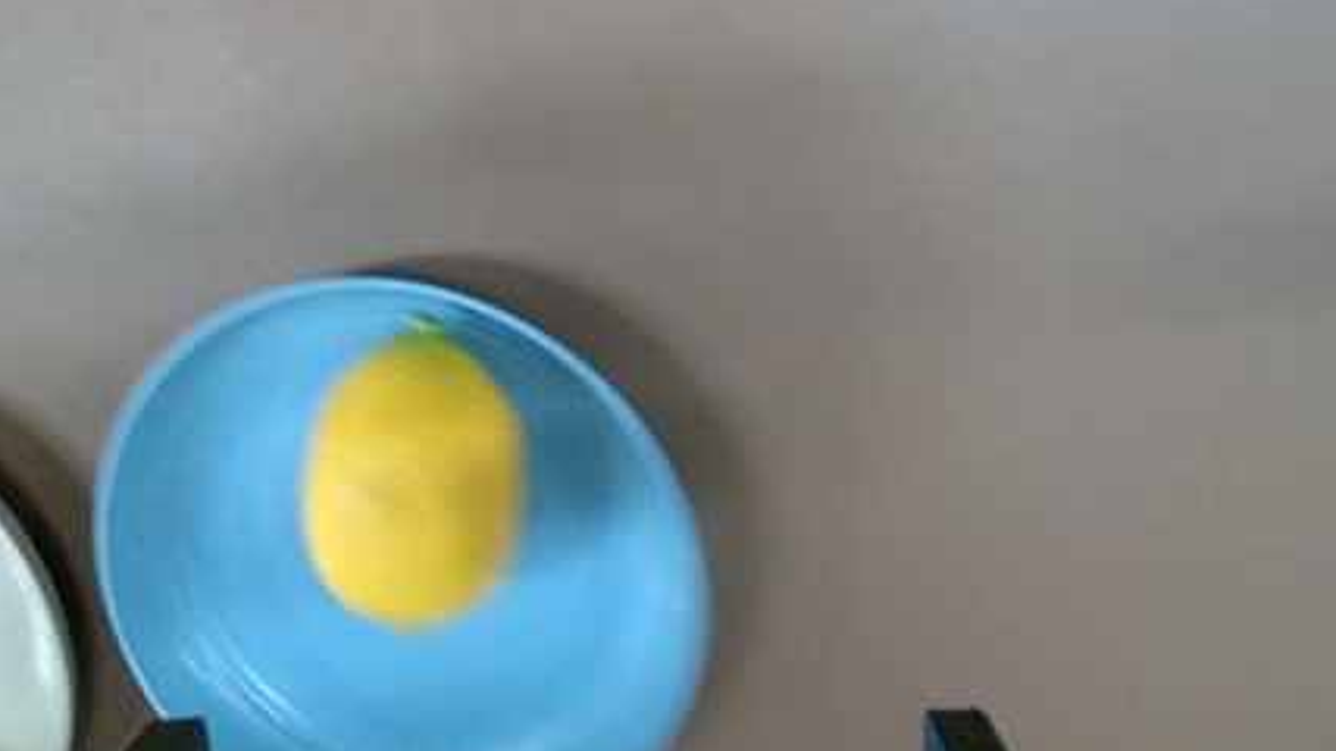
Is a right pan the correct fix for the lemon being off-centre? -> no
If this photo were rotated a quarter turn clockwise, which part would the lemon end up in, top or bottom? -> top
